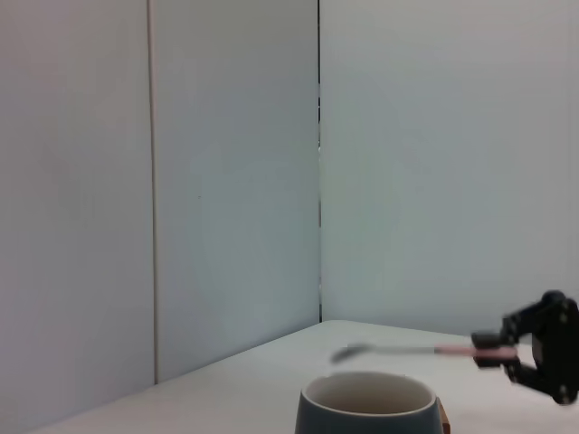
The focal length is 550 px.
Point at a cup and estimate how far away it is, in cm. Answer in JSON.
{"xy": [348, 402], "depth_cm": 34.4}
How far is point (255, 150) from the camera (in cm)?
76.2
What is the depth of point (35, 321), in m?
0.485
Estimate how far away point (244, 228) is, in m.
0.743
